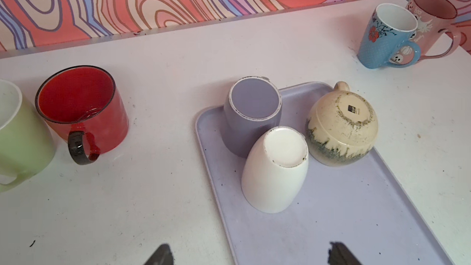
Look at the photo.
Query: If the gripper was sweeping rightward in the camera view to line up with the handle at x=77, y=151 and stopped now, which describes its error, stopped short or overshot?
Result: Overshot.
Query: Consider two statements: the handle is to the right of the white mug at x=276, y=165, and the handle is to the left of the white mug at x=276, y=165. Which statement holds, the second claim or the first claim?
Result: The second claim.
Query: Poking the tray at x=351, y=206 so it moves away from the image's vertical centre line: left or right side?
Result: Left.
